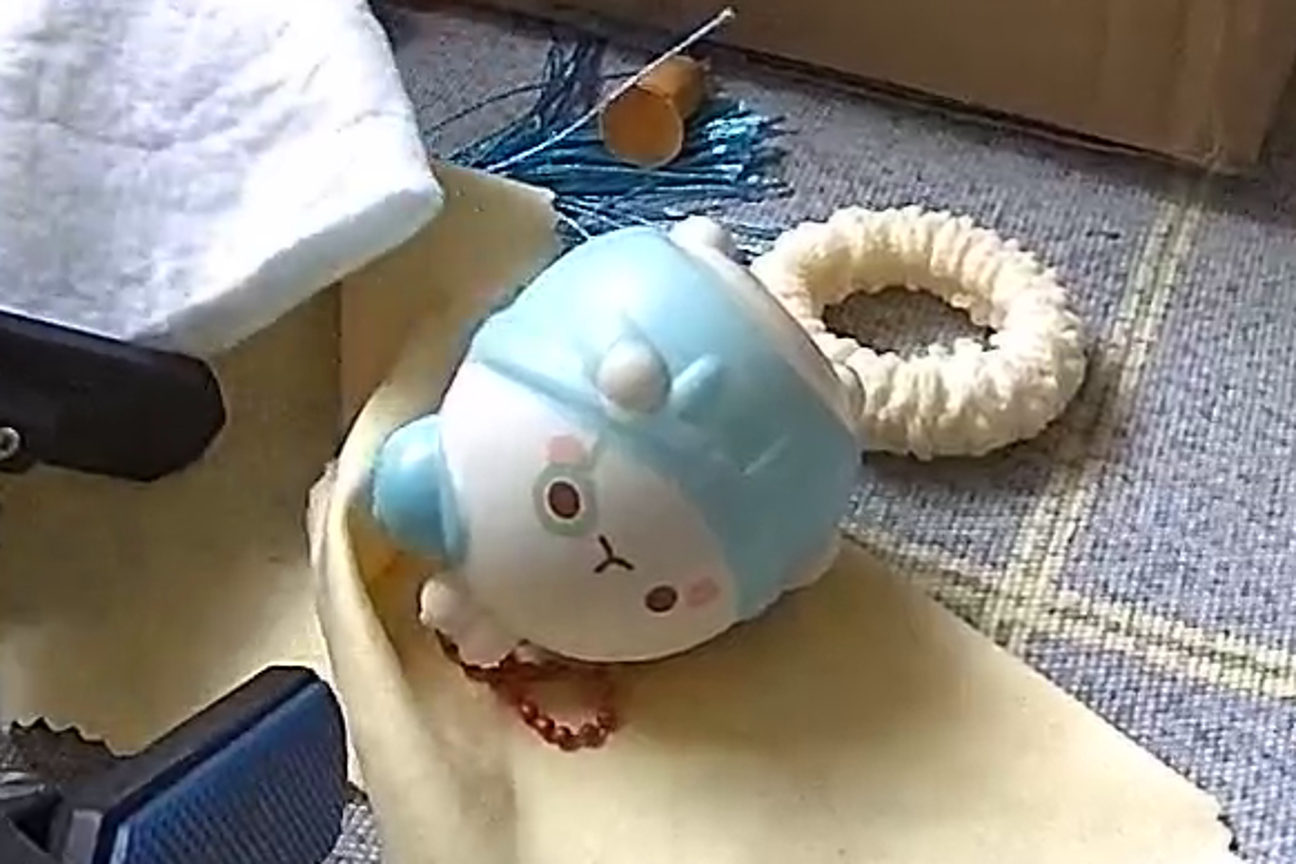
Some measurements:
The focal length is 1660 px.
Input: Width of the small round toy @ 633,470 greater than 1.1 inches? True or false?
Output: true
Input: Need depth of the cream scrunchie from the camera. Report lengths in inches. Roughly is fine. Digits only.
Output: 8
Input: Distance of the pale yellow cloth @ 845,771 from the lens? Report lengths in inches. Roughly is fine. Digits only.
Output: 7
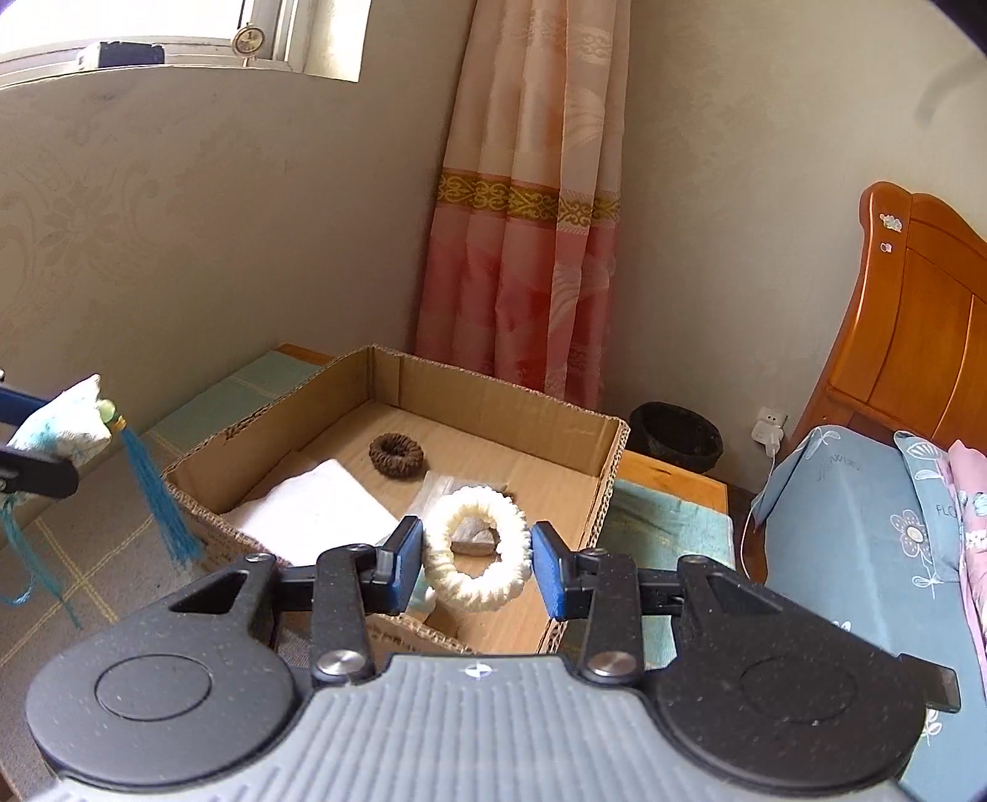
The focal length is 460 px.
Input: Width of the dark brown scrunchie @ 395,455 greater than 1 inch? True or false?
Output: true
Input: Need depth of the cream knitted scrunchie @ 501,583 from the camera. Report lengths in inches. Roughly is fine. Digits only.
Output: 5
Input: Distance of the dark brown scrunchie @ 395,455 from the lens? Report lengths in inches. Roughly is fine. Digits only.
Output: 15
